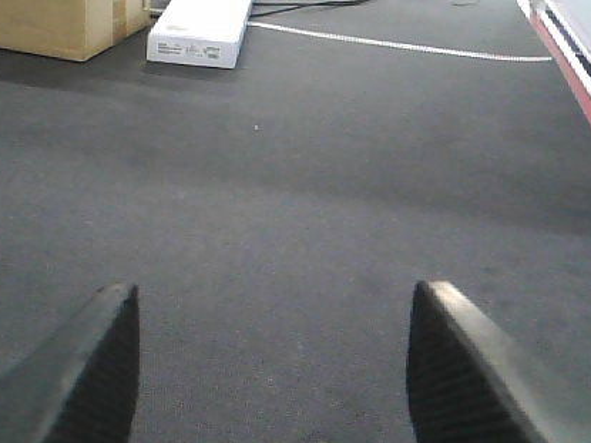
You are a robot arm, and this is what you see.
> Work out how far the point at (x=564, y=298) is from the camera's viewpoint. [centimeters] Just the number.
64
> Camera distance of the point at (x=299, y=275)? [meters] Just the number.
0.62
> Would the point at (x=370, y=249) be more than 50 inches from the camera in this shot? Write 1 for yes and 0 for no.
0
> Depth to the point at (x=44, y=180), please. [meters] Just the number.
0.72
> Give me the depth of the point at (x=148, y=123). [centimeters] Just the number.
87
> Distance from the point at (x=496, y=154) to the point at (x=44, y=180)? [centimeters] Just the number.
54
